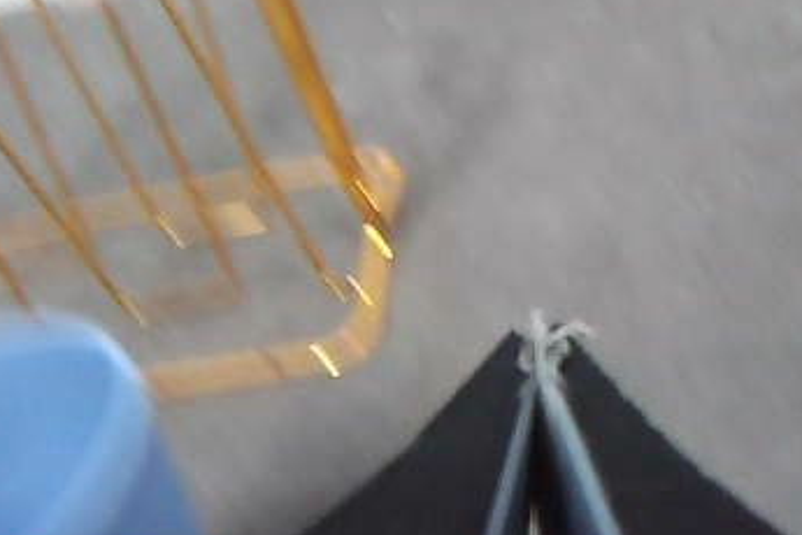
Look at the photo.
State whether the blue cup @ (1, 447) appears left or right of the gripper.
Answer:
left
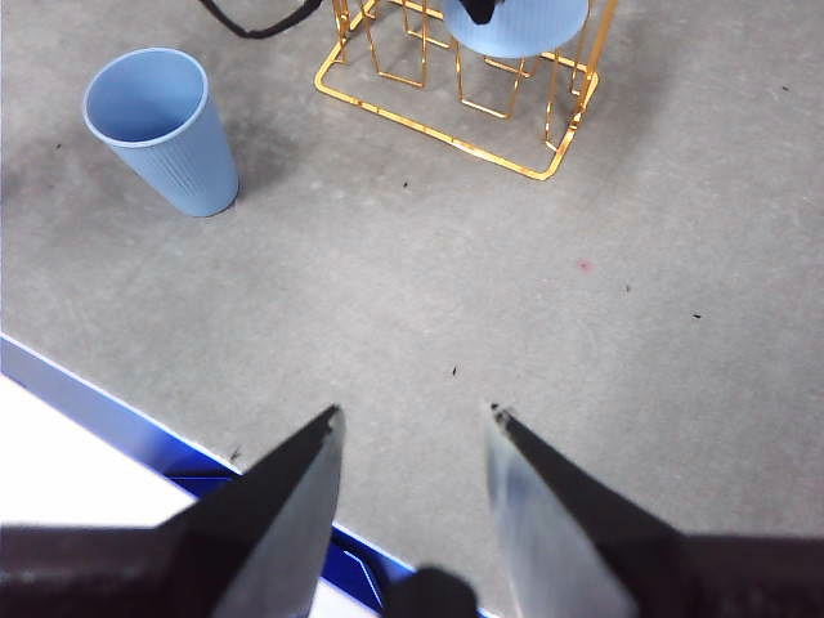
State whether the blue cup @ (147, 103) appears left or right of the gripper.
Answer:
left
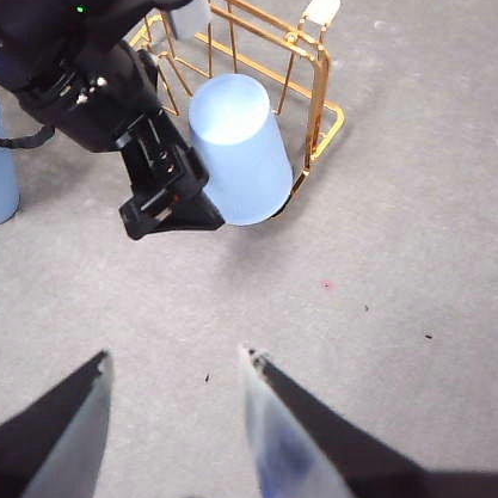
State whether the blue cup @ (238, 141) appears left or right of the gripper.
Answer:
right
